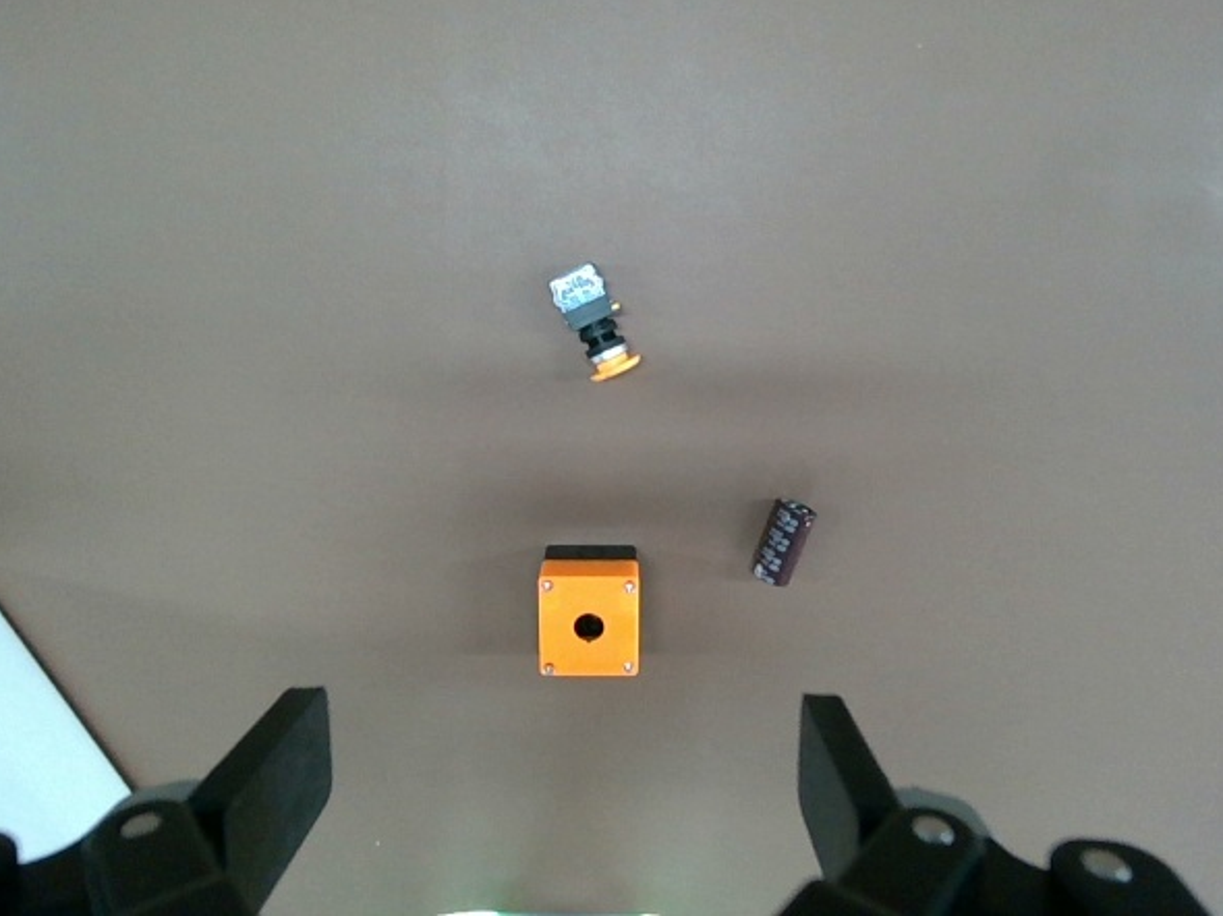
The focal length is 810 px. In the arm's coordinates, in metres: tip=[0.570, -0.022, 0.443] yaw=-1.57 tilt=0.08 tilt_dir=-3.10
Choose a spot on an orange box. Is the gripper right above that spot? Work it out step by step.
Orange box: at (585, 616)
Where the gripper would land: (602, 388)
Gap right in the image ≈ -0.014 m
Gap up in the image ≈ -0.162 m
Image right, in the arm's axes = (cos(yaw), sin(yaw)) = (cos(-1.57), sin(-1.57)) = (0.001, -1.000)
Image up, in the arm's axes = (-sin(yaw), cos(yaw)) = (1.000, 0.001)
Move = gap right × image right + gap up × image up = -0.014 × (0.001, -1.000) + (-0.162) × (1.000, 0.001) = (-0.162, 0.014) m
Target = tip + move = (0.570, -0.022) + (-0.162, 0.014) = (0.408, -0.008) m
Length of the move = √((-0.162)² + 0.014²) = 0.163 m
Lined up (within 0.02 m)? 0.163 ≥ 0.02, so no
